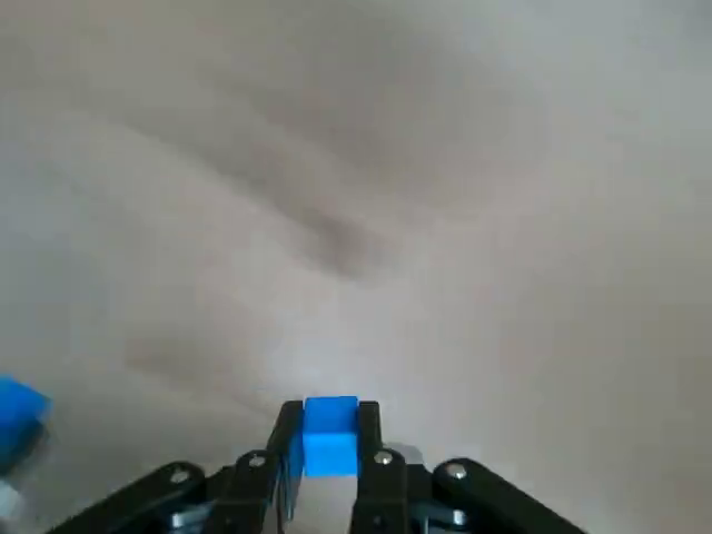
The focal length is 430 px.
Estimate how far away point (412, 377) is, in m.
0.248
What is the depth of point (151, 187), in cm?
22.2
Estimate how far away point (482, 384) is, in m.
0.251
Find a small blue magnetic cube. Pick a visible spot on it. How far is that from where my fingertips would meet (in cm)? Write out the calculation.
Where the fingertips would meet: at (333, 419), depth ~ 15.6 cm
Small blue magnetic cube: at (329, 436), depth ~ 12.7 cm
Ahead = object depth - fingertip depth = 12.7 - 15.6 = -2.9 cm
Right of the fingertips ~ 0.0 cm
Down from the fingertips ~ -0.5 cm
Total distance = sqrt(ahead**2 + right**2 + down**2) = sqrt((-2.9)**2 + 0.0**2 + (-0.5)**2) = 2.9 cm
